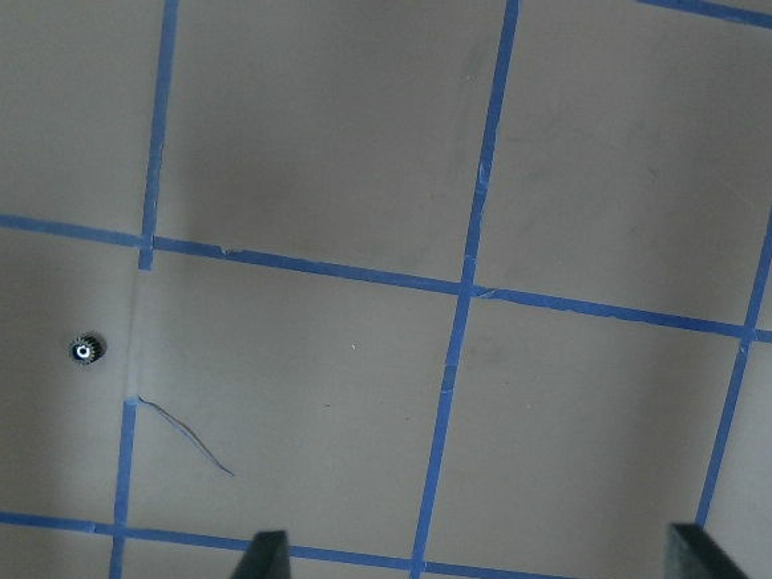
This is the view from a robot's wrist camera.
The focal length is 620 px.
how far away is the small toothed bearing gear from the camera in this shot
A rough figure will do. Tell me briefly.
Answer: 0.47 m or so.
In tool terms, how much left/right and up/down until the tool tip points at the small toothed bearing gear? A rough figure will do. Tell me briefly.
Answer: The move is 0.27 m left and 0.00 m up.
